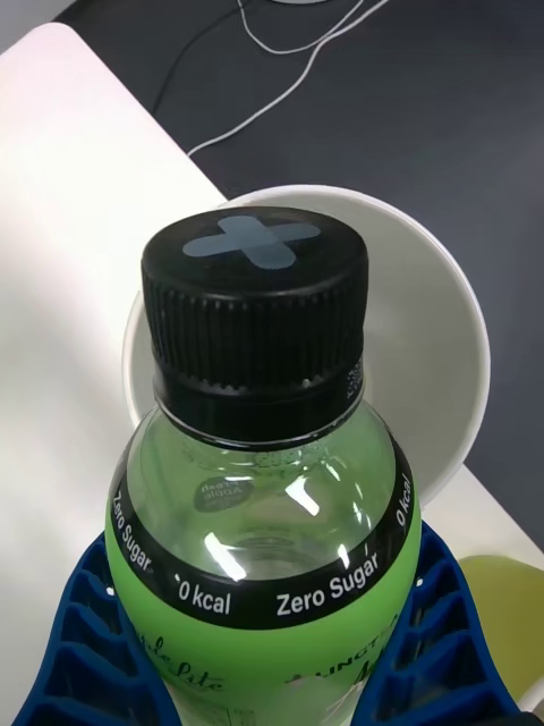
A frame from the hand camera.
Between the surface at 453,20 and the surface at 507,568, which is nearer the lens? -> The surface at 507,568, by the look of it.
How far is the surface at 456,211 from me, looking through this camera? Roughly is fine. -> Depth: 1.2 meters.
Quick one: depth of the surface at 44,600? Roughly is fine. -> Estimated at 0.5 meters.
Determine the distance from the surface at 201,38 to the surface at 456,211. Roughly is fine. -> About 1.0 meters apart.
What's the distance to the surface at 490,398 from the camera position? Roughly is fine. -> The depth is 1.1 meters.
